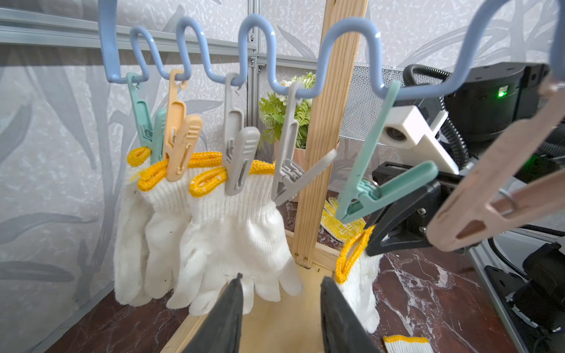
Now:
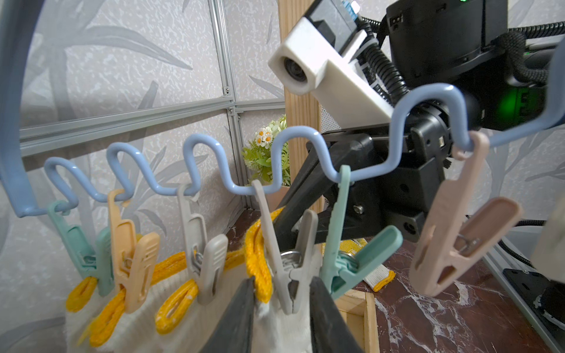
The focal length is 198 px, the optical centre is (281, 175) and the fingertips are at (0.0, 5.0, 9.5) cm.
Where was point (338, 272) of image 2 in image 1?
[358, 195]
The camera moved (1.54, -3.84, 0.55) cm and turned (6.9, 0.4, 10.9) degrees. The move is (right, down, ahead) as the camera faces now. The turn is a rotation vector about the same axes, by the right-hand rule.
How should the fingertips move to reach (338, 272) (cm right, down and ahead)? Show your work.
Match in image 1: (358, 195)
Lens distortion: small
With the camera's turn undone = (358, 195) rotated by (-6.9, -0.4, -10.9) degrees = (362, 204)
Shift in y = 204 - 272 = -68 px
Pixels from centre = 204 - 175 = 29 px
Depth = (focal length * move down - pixels from centre * move ahead) / shift = (198 * (-3.84) - 29 * 0.55) / (-68) = (-760.32 - 15.95) / (-68) = -776.27 / (-68) = 11.4 cm
Right of the camera ~ 3.3 cm
Down from the camera ~ 5.2 cm
From the fingertips = (right, down, depth) - fingertips = (3.3, 5.2, 11.4) - (0.0, 5.0, 9.5) = (3.3, 0.2, 1.9) cm
Between the fingers? no
